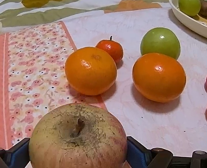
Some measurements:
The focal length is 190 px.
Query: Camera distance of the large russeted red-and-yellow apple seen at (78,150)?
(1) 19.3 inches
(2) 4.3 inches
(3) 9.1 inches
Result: 2
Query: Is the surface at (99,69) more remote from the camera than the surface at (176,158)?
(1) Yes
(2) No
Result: 1
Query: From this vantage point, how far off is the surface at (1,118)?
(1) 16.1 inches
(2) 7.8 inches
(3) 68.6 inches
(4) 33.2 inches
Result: 2
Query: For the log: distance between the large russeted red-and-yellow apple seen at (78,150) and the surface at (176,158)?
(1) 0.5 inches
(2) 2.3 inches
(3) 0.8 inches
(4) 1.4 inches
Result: 2
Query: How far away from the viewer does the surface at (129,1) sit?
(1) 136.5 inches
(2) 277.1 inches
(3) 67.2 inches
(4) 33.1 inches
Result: 4
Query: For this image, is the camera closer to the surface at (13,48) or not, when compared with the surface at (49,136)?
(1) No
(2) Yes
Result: 1
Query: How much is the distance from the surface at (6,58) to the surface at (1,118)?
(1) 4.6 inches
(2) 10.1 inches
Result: 1
